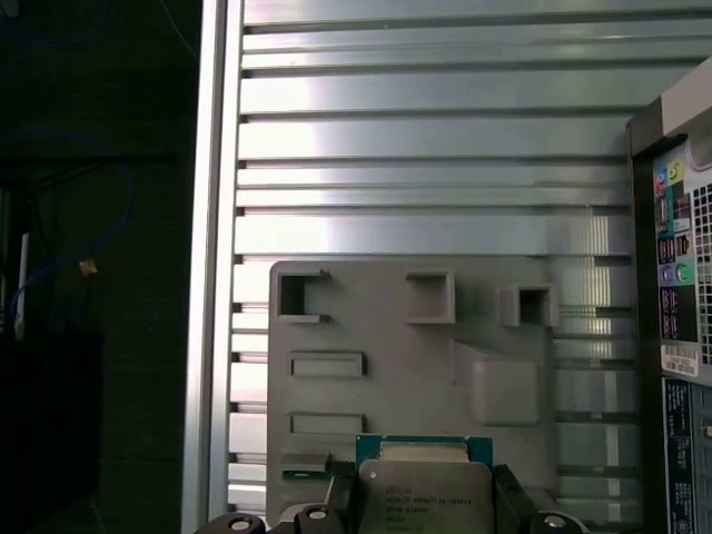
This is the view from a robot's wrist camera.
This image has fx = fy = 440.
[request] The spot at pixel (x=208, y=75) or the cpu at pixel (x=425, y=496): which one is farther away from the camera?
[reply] The spot at pixel (x=208, y=75).
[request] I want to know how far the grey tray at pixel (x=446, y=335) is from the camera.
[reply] 33.5cm.
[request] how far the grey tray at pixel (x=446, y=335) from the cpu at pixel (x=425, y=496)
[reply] 21.3cm.
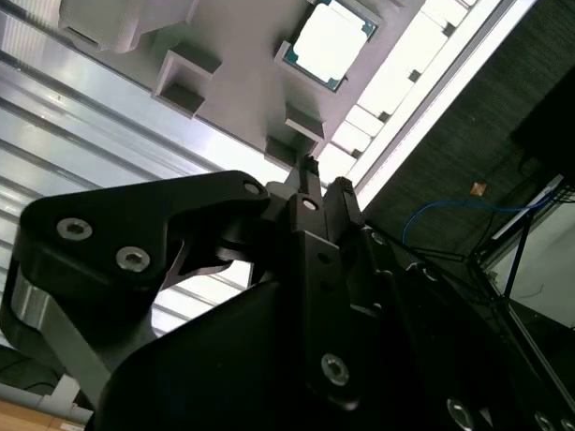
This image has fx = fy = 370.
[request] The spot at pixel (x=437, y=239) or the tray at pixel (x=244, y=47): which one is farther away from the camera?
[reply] The spot at pixel (x=437, y=239).
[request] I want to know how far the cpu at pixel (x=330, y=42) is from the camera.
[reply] 26.3cm.
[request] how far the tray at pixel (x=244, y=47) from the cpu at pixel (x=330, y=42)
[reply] 6.5cm.
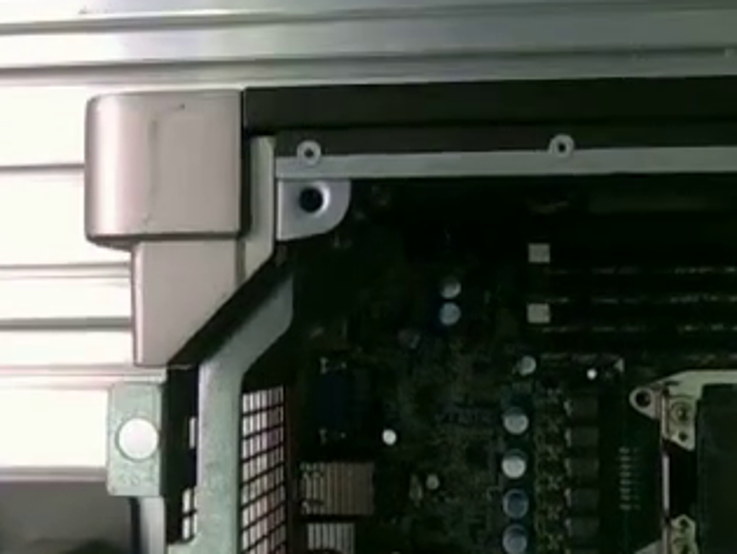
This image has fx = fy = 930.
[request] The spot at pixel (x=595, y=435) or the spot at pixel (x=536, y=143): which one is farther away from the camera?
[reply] The spot at pixel (x=595, y=435).
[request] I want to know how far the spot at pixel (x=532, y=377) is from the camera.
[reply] 31.6cm.
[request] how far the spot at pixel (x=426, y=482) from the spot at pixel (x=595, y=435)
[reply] 6.0cm.
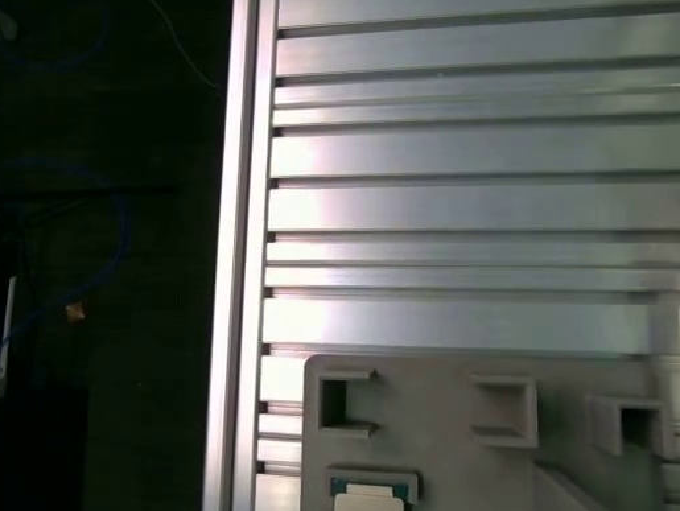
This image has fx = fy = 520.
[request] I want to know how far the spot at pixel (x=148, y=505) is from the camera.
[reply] 110.8cm.
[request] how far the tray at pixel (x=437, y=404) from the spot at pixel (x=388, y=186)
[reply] 14.7cm.
